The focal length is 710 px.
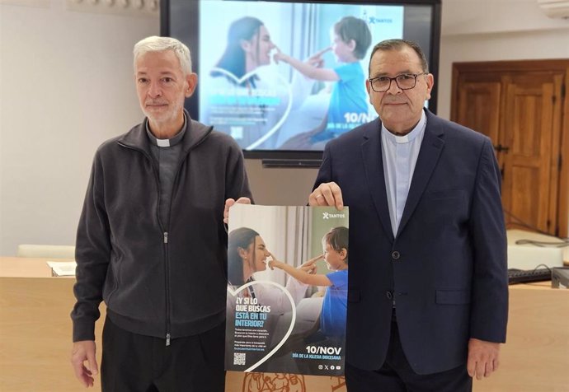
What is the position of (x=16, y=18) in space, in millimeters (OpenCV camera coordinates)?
(-1860, -1235, 4918)

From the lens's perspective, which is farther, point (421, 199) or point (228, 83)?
point (228, 83)

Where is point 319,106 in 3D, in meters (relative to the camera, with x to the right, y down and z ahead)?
(0.26, -0.65, 5.18)

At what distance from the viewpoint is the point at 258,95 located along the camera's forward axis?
202 inches

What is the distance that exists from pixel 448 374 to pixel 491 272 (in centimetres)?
33

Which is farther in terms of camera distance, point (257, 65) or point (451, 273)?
point (257, 65)

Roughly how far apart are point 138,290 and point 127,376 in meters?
0.26

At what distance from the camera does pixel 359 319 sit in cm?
207

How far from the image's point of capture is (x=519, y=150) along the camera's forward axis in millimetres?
6574

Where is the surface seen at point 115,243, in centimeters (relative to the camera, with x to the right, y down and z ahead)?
(-51, 14, 211)

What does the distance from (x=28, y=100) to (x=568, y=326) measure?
389 centimetres

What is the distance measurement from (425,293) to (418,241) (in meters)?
0.15

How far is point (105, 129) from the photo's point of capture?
5.33 metres

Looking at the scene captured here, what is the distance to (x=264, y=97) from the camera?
5.13 m

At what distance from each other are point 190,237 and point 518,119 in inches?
204

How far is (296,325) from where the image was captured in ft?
6.48

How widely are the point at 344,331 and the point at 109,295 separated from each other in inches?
28.2

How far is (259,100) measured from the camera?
5133 mm

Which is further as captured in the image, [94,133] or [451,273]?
[94,133]

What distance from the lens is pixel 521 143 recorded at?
21.5ft

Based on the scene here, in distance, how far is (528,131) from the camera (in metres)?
6.48
